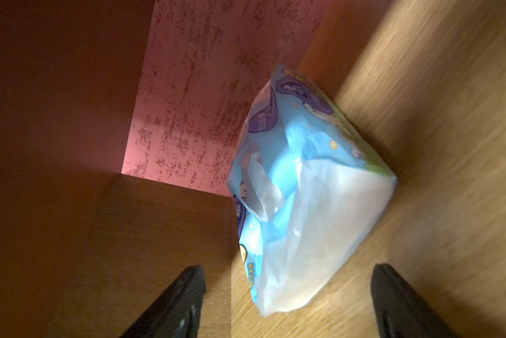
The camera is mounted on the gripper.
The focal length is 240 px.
What's the depth to the light blue pack at (302, 185) (mm)? A rough figure will do. Number only.
98
In the tool frame, what's the up-or-down component of the offset to the light blue pack at (302, 185) from the tool axis (mm)? A rough figure will do. Number only. Use signs: + is down.
-30
How far do I shift left or right to line up with the light blue pack at (302, 185) (mm)? A rough figure will do. Number only. Count right as positive.
7
